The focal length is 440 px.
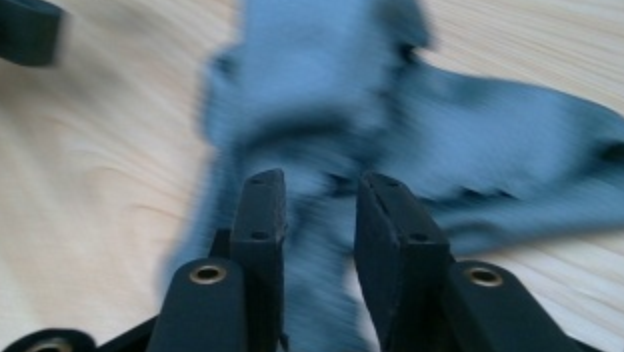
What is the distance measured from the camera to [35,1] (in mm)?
155

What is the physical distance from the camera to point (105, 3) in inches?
10.21

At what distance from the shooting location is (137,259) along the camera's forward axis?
0.15m

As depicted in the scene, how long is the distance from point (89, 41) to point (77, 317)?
163 millimetres

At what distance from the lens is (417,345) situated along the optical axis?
7.2 centimetres

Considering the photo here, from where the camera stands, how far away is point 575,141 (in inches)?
5.77

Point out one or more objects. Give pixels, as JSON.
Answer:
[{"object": "cloth", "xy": [333, 105]}]

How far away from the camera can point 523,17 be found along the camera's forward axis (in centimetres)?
20.7

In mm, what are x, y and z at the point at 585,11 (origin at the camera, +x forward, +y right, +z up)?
(206, 123, 74)

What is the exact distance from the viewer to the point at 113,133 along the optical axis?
187 millimetres

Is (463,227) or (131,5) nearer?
(463,227)

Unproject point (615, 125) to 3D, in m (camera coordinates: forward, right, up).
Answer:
(0.146, 0.097, 0.016)

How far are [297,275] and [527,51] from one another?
143mm

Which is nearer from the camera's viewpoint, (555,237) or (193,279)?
(193,279)

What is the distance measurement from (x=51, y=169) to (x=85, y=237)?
0.04 metres

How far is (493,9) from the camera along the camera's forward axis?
21.4 cm

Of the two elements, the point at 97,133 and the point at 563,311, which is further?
the point at 97,133

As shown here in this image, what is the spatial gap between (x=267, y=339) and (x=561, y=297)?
94mm
